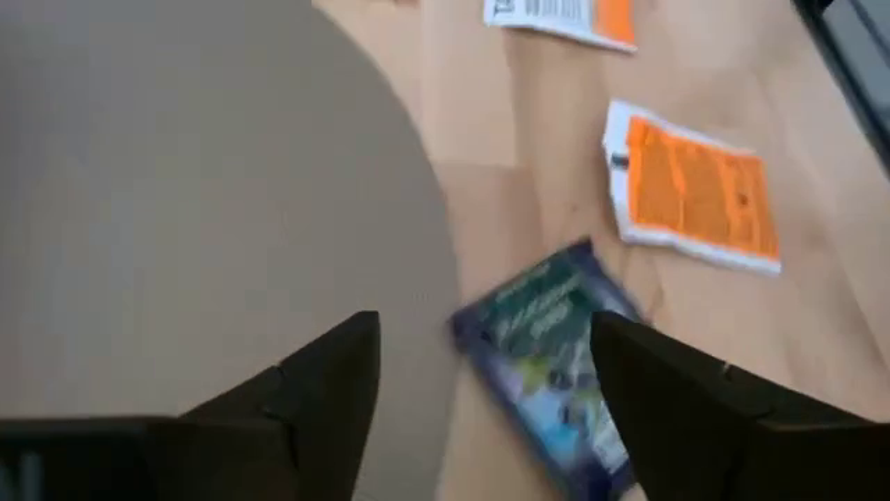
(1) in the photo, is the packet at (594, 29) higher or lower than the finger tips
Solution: higher
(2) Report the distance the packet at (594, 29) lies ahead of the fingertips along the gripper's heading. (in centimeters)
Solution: 16.3 centimeters
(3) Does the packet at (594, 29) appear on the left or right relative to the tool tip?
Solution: right
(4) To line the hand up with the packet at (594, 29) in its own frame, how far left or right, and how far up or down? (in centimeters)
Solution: right: 6.5 centimeters and up: 8.6 centimeters
